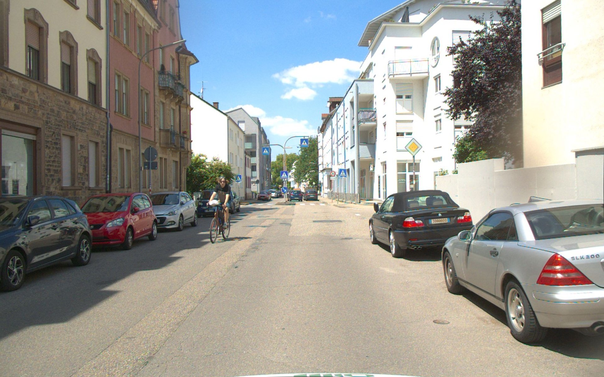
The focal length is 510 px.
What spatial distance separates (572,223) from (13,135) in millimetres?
15686

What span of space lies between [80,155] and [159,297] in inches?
574

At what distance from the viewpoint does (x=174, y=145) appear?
3165cm

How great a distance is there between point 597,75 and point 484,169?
3.60 metres

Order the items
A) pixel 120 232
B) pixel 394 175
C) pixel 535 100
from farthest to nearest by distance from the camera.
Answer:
pixel 394 175
pixel 535 100
pixel 120 232

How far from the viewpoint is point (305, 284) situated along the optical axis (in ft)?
26.3

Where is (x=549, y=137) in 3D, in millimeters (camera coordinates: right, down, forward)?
(6968, -1321, 14614)

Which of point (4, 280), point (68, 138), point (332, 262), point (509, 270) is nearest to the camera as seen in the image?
point (509, 270)

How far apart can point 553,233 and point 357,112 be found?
136 feet

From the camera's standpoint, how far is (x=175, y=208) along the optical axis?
18959 mm

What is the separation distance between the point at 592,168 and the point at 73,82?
17.6 metres

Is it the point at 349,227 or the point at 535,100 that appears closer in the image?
the point at 535,100

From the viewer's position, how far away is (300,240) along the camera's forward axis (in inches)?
579

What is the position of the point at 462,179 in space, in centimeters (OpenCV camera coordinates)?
(504, -17, 1641)

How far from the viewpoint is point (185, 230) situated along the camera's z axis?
19668mm

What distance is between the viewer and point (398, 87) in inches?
1574

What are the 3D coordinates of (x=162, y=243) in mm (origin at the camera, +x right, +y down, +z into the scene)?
(-4239, 1617, 14873)

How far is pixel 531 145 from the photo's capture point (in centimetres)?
1552

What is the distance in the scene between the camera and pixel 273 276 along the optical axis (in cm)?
858

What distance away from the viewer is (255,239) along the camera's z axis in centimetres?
1497

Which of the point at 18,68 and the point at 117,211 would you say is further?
the point at 18,68

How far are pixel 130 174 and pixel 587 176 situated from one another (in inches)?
847

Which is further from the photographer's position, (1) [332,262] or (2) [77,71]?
(2) [77,71]
